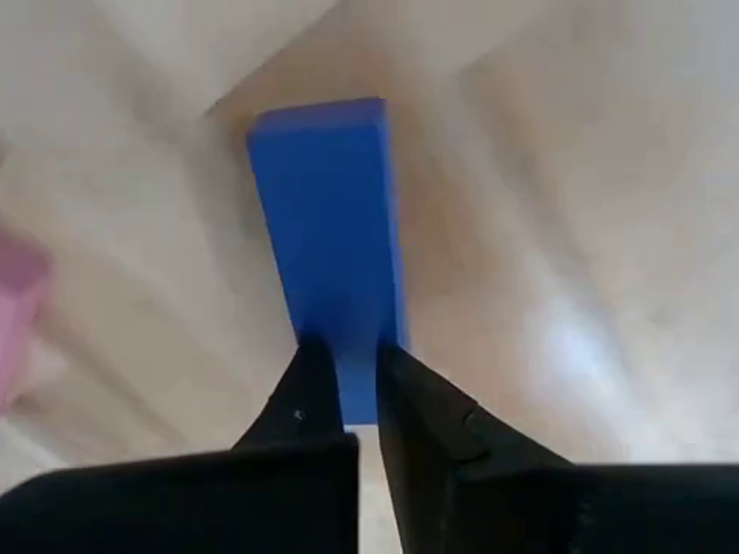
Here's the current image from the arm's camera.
- Estimate, in the real 3D scene, the distance from pixel (256,265) to the purple block located at (327,231). Measure in centimetres.
= 2.8
- How far away does the purple block located at (327,231) sit from the point where this was shot? Measure in centimetres.
= 9.1
- Now find how far pixel (59,411) is from pixel (556,423). Measure in centimetres.
= 14.5
- What distance is pixel (545,311) from the camera at? Measure in centimetres.
= 11.5
- What is the distance between the camera and pixel (656,400)? Measure in centimetres.
= 12.9
- What's the camera depth reading for pixel (256,265)? Measure in centimetres.
= 11.2
